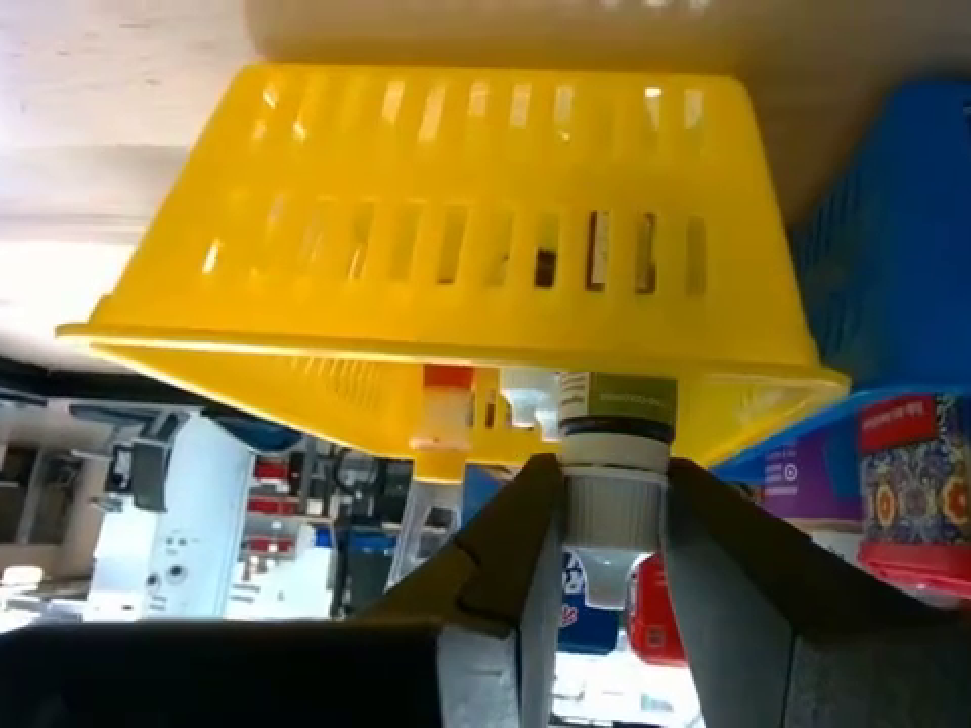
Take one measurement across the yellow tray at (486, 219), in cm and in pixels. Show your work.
Real size ≈ 9.5 cm
Opposite edges: (132, 258), (791, 273)
Size in the image = √((791 - 132)² + (273 - 258)²) = 659 px
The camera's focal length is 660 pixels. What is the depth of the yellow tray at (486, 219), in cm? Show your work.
Distance from the camera = focal length · real size / size in the image = 660 · 9.5 / 659 = 9.5 cm
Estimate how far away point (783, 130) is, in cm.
12.7
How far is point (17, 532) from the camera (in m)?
4.713
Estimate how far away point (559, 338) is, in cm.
8.4
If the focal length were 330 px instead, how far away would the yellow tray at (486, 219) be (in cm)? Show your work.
Distance from the camera = focal length · real size / size in the image = 330 · 9.5 / 659 = 4.8 cm
